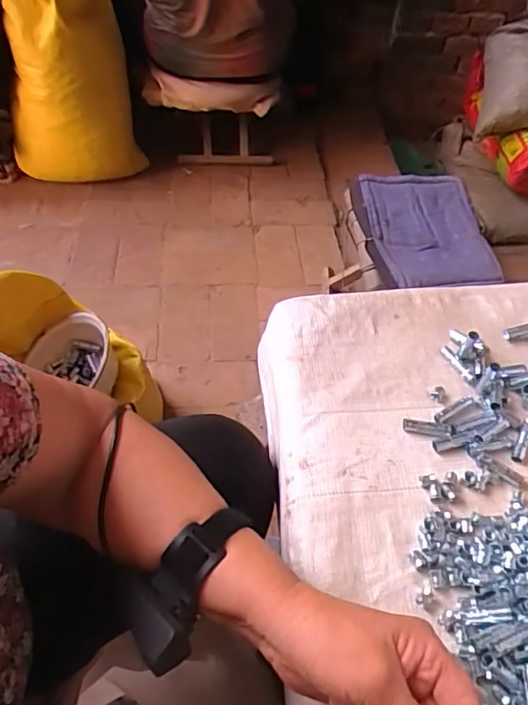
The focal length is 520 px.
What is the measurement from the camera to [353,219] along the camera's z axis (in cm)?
106.4

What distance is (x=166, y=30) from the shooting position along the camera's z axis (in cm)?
122.9

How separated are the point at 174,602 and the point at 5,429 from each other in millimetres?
161

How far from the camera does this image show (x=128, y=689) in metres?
0.695

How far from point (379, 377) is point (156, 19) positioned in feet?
3.718

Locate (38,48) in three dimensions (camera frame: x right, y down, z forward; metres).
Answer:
(-0.496, -0.667, 1.144)

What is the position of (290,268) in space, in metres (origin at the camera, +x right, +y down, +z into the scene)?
(0.071, -0.220, 1.353)

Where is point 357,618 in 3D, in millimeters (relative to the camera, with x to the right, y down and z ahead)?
(57, 161, 315)

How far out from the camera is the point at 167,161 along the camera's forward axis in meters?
1.568

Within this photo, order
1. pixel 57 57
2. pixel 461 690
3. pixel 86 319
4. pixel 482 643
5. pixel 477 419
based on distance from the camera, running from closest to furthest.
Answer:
pixel 461 690
pixel 482 643
pixel 477 419
pixel 86 319
pixel 57 57

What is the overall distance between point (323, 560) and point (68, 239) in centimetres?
117.9

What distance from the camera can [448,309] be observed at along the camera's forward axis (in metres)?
0.584

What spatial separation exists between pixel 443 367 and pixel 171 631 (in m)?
0.358

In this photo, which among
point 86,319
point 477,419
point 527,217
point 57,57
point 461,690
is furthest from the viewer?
point 527,217

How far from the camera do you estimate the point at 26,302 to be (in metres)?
0.820

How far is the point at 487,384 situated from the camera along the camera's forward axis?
1.696 feet

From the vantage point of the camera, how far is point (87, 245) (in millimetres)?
1345

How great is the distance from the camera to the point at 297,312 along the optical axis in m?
0.568

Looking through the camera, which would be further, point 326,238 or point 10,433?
point 326,238

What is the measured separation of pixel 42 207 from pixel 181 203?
38.4cm

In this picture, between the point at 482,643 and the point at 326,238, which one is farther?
the point at 326,238

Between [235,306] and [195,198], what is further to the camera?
[195,198]

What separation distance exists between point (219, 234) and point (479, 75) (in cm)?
125.9
